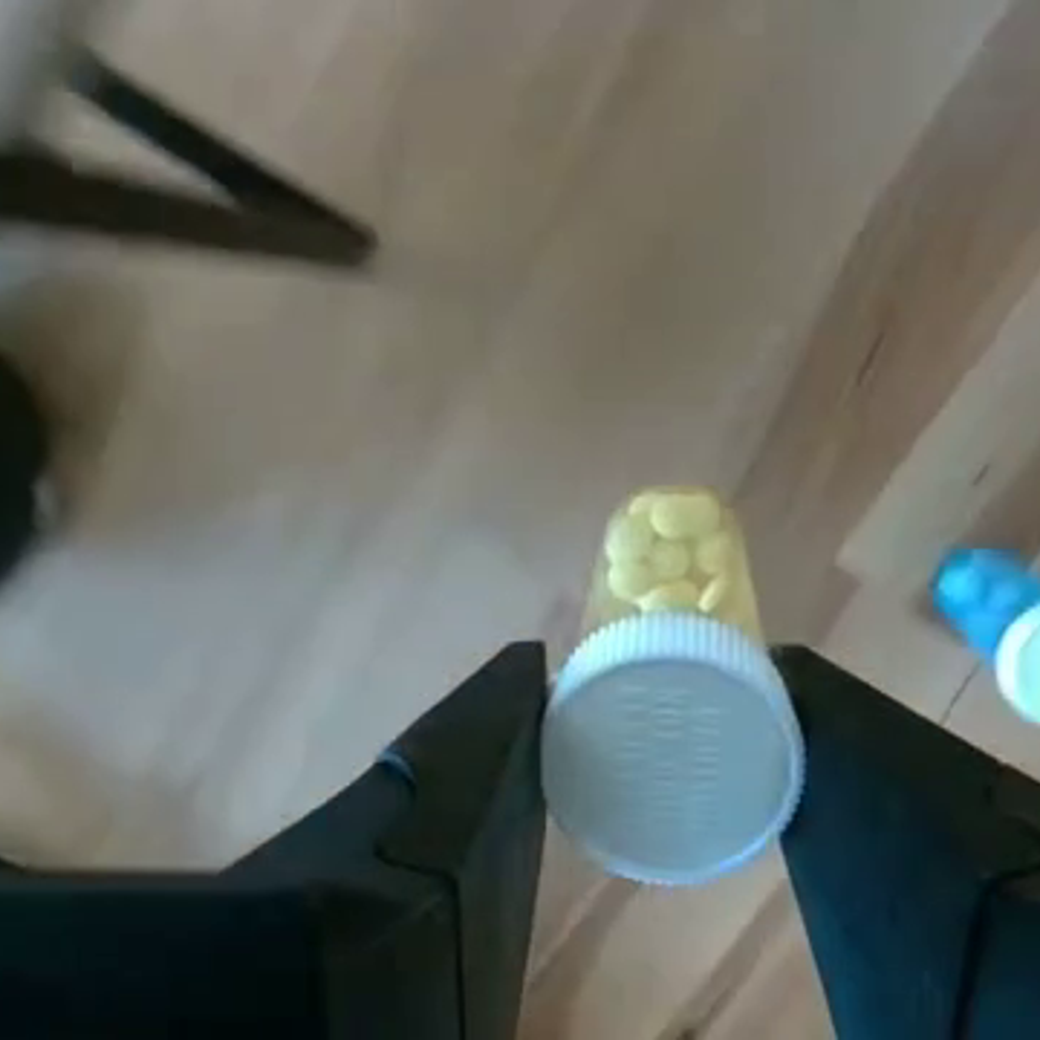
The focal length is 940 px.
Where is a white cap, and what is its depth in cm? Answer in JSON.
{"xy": [674, 746], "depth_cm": 8.8}
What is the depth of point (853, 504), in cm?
25.7
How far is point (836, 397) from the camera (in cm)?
25.2
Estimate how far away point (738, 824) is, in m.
0.09
